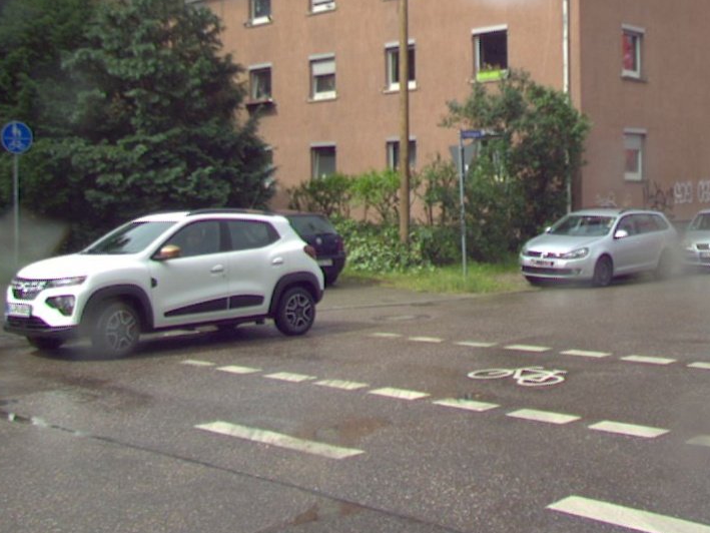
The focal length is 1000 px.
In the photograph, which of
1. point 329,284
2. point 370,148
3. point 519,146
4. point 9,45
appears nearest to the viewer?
point 329,284

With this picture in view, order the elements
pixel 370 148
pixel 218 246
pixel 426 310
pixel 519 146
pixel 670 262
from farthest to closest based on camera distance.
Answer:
pixel 370 148, pixel 519 146, pixel 670 262, pixel 426 310, pixel 218 246

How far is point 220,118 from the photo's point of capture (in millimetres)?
23928

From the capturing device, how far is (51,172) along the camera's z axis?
21775mm

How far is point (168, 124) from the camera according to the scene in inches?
898

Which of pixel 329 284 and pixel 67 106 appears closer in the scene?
pixel 329 284

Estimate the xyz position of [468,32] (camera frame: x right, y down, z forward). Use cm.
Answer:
(316, -631, 2723)

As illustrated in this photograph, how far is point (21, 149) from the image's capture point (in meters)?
19.9

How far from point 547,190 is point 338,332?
43.7ft

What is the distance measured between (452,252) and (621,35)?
8162mm

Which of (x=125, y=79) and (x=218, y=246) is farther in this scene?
(x=125, y=79)

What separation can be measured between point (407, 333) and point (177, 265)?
277 cm

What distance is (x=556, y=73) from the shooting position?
82.7 feet

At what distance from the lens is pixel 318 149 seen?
106 ft

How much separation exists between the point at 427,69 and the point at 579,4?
5.28 m

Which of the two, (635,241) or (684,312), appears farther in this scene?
(635,241)

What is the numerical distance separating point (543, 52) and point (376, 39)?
6.22 m

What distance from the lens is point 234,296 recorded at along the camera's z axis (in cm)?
1141

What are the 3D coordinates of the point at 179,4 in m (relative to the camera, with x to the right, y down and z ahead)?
(-4.35, -6.35, 24.80)

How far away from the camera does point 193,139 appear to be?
22797 millimetres

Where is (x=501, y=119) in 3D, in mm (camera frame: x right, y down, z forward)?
(3390, -3290, 22690)

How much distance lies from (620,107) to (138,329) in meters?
18.7

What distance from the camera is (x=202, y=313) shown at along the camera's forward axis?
441 inches
